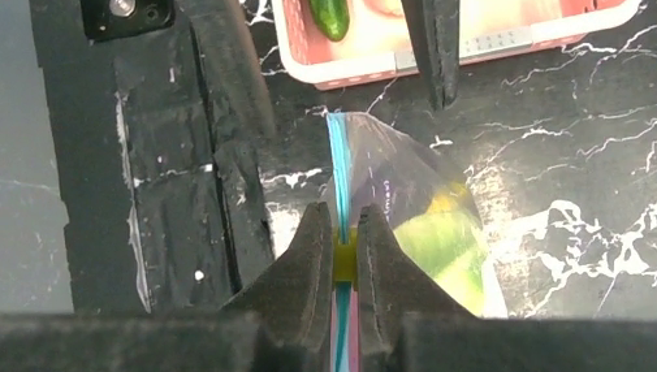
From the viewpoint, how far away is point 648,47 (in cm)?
38.0

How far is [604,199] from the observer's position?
37.9 cm

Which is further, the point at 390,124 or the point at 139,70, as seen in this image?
the point at 139,70

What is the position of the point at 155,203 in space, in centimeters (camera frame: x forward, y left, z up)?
(42.3, 12.6, -1.2)

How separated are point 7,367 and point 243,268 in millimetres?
385

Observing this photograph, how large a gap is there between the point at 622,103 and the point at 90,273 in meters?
0.40

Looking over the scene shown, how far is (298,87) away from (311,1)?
2.49 inches

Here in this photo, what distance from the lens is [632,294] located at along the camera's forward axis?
14.72 inches

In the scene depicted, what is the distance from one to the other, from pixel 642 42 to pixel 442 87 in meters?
0.32

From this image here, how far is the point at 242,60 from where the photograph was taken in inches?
4.89

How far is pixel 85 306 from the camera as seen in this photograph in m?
0.42

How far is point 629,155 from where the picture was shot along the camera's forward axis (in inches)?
14.89

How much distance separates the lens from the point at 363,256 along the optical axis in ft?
0.35

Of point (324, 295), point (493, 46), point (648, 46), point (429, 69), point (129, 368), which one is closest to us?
point (129, 368)

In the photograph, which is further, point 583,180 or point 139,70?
point 139,70

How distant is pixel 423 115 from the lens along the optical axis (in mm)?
398

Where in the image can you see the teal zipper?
(336,167)

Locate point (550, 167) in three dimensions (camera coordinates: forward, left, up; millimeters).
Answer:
(385, -155, 13)
